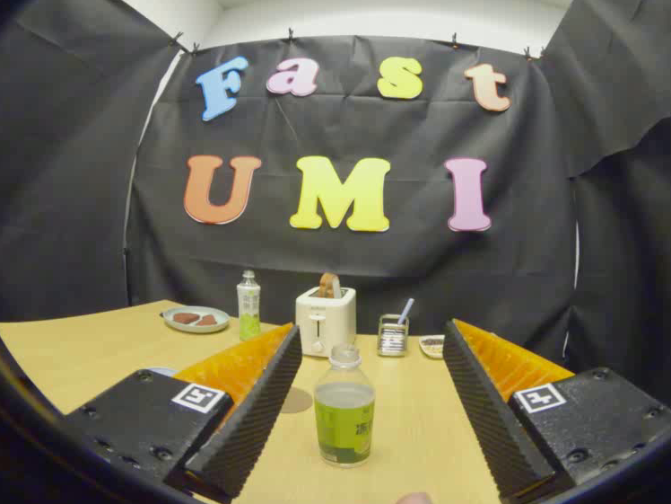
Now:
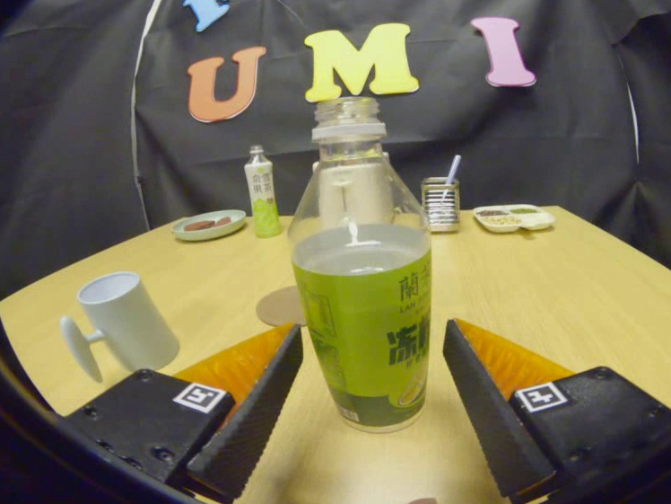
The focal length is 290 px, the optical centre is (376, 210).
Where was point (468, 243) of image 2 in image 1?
[412, 365]
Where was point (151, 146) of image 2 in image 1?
[142, 226]
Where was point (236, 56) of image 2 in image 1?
[234, 161]
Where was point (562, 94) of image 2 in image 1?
[514, 233]
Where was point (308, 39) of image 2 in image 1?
[299, 162]
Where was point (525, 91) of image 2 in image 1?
[480, 234]
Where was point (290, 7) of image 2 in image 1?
[289, 121]
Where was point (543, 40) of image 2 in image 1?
[506, 180]
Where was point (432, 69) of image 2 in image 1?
[403, 211]
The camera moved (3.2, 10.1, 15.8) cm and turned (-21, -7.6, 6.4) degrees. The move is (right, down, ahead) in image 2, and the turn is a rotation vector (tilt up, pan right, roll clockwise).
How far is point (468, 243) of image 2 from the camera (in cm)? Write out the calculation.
Same point in image 1: (412, 365)
Lens distortion: too large to triangulate
Depth ≈ 47.4 cm
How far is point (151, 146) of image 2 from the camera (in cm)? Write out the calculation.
Same point in image 1: (142, 226)
Lens distortion: too large to triangulate
Depth ≈ 85.1 cm
